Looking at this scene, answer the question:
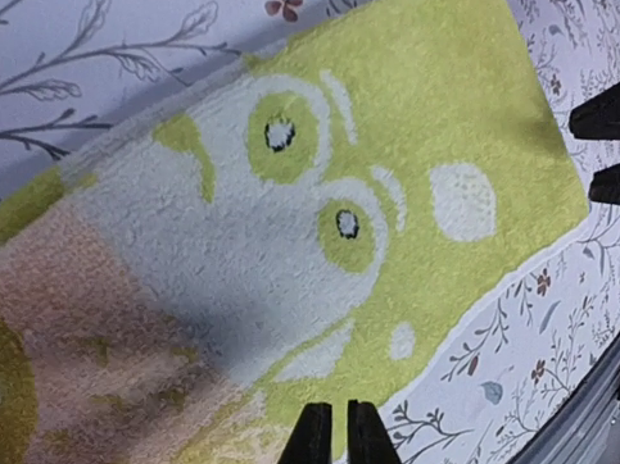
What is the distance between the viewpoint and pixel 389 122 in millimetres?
139

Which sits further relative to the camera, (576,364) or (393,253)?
(576,364)

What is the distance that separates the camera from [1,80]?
0.279 feet

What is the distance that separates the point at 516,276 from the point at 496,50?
0.10 m

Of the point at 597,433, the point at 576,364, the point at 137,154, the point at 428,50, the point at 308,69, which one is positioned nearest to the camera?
the point at 137,154

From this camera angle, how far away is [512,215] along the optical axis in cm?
16.9

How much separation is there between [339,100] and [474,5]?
76 millimetres

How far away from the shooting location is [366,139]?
136mm

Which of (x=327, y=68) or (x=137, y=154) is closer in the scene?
(x=137, y=154)

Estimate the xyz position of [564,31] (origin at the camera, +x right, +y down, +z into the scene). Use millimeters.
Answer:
(170, -133, 237)

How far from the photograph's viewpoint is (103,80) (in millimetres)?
100

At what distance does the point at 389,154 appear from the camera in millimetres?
141

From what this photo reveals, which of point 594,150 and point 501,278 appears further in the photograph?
point 594,150

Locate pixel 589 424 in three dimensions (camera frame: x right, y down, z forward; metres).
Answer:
(0.274, 0.200, 0.348)

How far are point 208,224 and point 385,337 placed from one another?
0.07m

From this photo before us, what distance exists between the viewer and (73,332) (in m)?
0.09

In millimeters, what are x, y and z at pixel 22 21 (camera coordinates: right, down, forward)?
(-74, -51, 85)

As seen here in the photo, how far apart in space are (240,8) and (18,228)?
0.09 meters

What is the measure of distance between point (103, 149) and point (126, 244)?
0.03m

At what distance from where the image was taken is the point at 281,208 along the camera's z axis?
12.0cm

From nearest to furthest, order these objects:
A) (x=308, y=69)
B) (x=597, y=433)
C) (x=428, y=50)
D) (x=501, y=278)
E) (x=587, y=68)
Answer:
1. (x=308, y=69)
2. (x=428, y=50)
3. (x=501, y=278)
4. (x=587, y=68)
5. (x=597, y=433)

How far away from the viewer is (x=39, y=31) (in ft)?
0.29

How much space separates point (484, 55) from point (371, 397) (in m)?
0.14
